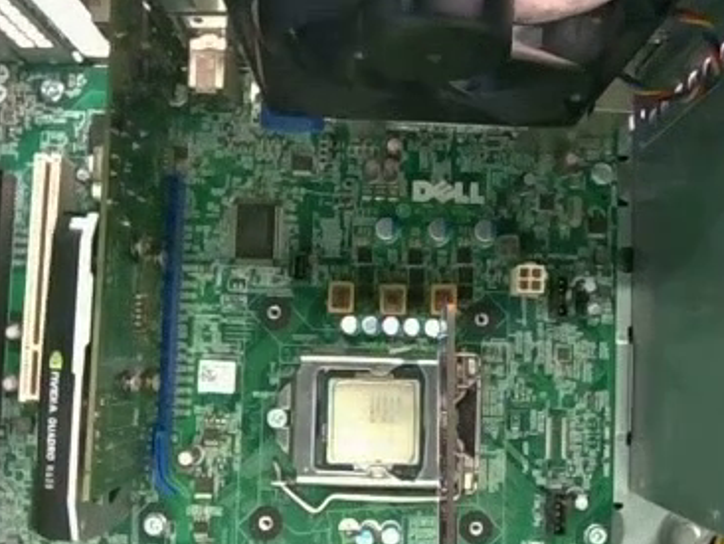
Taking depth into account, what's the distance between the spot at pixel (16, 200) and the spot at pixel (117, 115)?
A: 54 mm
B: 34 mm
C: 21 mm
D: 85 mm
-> D
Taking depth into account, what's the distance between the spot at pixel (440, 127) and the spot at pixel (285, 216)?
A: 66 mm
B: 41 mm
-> A
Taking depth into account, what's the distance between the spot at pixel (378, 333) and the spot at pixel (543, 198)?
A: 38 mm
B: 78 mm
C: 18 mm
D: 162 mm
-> B
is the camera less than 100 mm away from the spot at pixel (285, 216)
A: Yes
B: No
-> B
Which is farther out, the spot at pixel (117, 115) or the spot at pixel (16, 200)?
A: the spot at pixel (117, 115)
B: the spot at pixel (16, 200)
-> B
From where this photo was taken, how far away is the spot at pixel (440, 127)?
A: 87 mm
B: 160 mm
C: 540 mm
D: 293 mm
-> D
